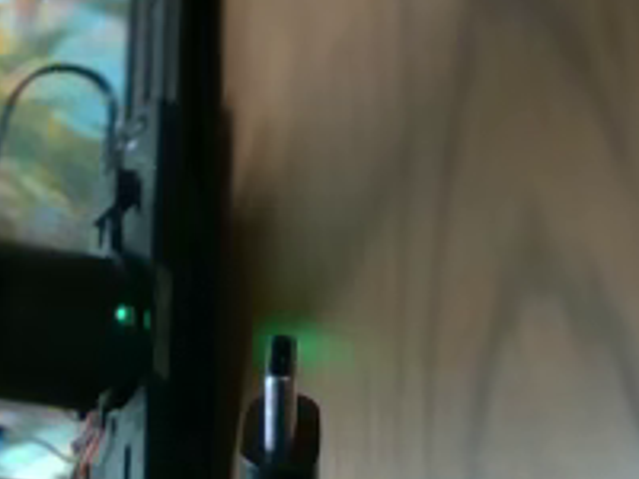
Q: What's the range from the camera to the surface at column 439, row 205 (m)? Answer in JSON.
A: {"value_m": 0.303}
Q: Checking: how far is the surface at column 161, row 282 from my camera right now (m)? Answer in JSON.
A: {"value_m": 0.400}
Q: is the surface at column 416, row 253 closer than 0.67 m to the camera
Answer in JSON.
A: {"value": true}
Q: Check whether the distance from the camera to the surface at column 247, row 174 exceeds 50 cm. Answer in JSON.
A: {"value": false}
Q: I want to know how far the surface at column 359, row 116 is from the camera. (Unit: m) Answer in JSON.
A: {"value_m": 0.350}
